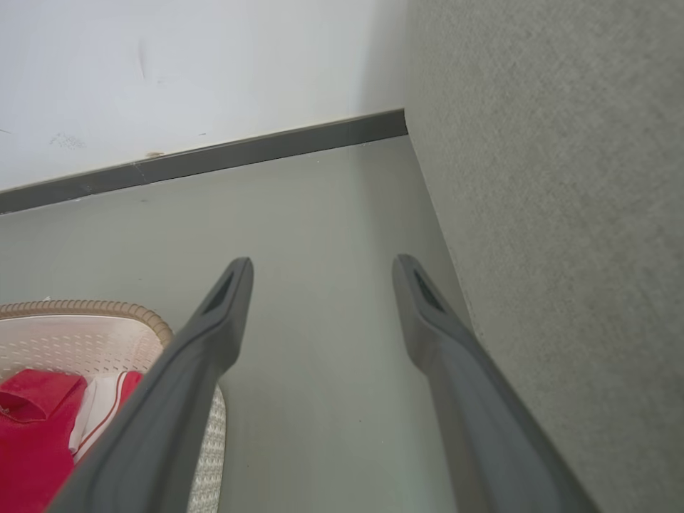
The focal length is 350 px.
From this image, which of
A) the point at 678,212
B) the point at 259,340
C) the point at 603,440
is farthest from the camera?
the point at 259,340

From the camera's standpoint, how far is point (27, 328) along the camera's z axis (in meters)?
0.281

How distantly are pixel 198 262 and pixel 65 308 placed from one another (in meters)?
0.194

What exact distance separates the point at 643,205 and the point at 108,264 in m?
0.544

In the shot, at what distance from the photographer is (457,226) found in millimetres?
257

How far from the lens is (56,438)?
306 millimetres

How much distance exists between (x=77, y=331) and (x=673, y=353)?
378 millimetres

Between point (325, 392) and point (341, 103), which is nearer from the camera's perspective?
point (325, 392)

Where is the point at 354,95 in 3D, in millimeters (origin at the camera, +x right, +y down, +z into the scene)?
(16, -210, 460)

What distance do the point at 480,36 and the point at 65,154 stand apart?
552mm

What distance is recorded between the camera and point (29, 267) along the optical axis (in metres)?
0.474

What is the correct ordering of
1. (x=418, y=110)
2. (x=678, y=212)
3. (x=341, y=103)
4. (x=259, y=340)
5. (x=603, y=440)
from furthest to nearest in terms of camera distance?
(x=341, y=103)
(x=259, y=340)
(x=418, y=110)
(x=603, y=440)
(x=678, y=212)

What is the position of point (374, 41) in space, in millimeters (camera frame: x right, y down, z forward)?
(36, -243, 400)

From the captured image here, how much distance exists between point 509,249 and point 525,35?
9.5 cm

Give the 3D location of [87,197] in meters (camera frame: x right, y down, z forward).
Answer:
(-0.418, -0.098, 0.534)

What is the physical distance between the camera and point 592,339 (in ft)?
0.441

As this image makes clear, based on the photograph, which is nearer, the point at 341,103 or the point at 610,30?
the point at 610,30

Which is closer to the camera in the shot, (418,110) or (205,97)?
(418,110)

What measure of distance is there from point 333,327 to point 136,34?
0.382m

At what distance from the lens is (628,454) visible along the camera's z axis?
122mm

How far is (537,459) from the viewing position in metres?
0.056

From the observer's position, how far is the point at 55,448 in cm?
30.1

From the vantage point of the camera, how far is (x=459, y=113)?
0.222 m
